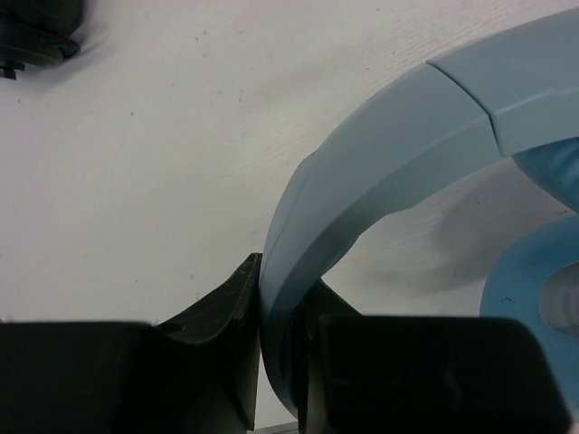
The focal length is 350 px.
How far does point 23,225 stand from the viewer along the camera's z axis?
36.5cm

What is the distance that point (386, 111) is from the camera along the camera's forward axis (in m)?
0.076

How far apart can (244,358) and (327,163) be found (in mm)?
53

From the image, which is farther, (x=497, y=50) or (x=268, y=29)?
(x=268, y=29)

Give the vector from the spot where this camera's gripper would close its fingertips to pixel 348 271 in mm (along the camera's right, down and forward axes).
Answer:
(52, 25, 141)

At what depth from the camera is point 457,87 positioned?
0.067m

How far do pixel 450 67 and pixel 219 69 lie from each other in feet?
0.797

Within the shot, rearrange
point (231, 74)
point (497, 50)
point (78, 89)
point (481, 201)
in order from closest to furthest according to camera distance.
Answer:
1. point (497, 50)
2. point (481, 201)
3. point (231, 74)
4. point (78, 89)

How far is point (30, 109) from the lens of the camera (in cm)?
33.0

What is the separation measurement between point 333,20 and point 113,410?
10.82 inches

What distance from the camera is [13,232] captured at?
371 mm

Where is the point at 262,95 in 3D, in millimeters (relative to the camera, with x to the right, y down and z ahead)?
(-23, -98, 274)

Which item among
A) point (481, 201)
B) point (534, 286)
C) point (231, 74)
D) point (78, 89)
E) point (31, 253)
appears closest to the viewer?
point (534, 286)

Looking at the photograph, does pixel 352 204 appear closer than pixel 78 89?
Yes

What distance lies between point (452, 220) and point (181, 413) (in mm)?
252

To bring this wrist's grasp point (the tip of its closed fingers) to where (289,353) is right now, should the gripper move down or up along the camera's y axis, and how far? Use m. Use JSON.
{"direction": "down", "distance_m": 0.022}

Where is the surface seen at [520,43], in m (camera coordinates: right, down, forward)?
(0.044, -0.034, 0.067)

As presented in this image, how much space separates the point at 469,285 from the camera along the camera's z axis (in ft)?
0.884

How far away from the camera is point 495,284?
18.4 cm

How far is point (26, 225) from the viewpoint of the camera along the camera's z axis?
364 millimetres

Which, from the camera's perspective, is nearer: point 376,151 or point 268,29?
point 376,151

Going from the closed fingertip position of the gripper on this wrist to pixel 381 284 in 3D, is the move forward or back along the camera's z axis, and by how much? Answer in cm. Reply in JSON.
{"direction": "forward", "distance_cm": 13.7}

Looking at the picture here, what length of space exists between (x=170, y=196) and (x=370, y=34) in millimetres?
208

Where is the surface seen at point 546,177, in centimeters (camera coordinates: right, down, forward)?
(6.5, -1.1, 8.9)

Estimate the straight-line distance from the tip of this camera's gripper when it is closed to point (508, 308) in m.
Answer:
0.119

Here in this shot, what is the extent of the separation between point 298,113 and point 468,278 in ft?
0.594

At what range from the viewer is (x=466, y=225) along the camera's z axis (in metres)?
0.260
